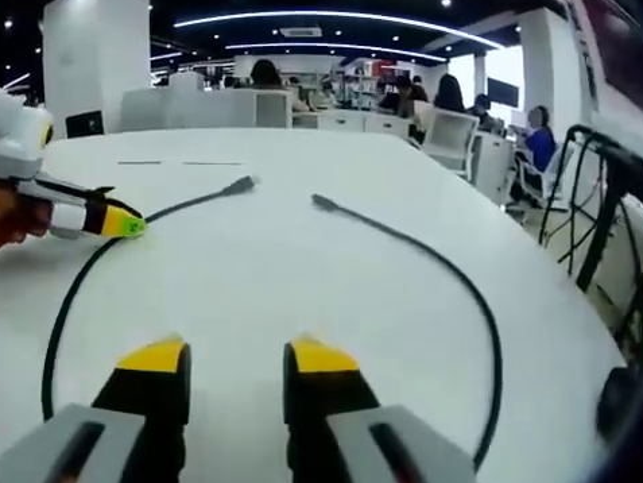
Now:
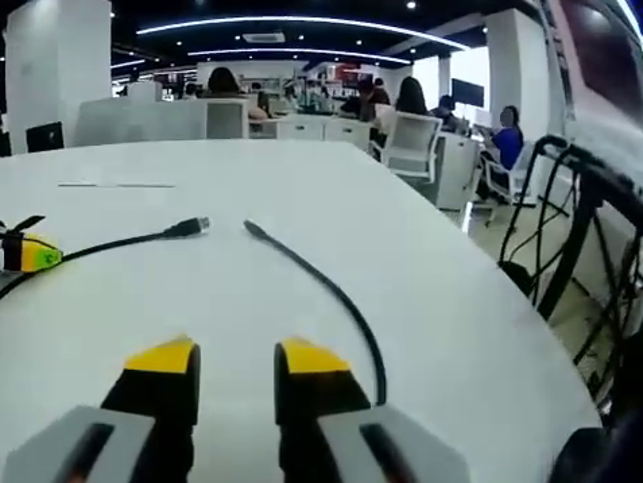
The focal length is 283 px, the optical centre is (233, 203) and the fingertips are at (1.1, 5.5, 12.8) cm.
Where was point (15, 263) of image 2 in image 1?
[96, 225]
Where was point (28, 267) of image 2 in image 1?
[112, 232]
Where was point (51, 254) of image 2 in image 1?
[137, 223]
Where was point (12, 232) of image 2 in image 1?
[95, 193]
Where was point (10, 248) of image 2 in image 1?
[91, 209]
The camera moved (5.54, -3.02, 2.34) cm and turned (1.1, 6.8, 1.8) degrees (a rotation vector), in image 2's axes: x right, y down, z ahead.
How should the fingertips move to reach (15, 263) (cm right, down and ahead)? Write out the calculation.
In image 1: (96, 225)
Lens distortion: too large to triangulate
Depth: about 20.5 cm
Right of the camera: about -20.7 cm
Down from the camera: about 5.7 cm
From the fingertips = (right, down, depth) - fingertips = (-20.7, 5.7, 20.5) - (1.1, 5.5, 12.8) = (-21.8, 0.2, 7.7) cm
Between the fingers? no
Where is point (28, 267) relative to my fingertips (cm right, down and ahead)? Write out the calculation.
In image 1: (112, 232)
Lens distortion: too large to triangulate
Depth: about 21.7 cm
Right of the camera: about -19.9 cm
Down from the camera: about 6.2 cm
From the fingertips = (right, down, depth) - fingertips = (-19.9, 6.2, 21.7) - (1.1, 5.5, 12.8) = (-21.0, 0.7, 8.9) cm
Between the fingers? no
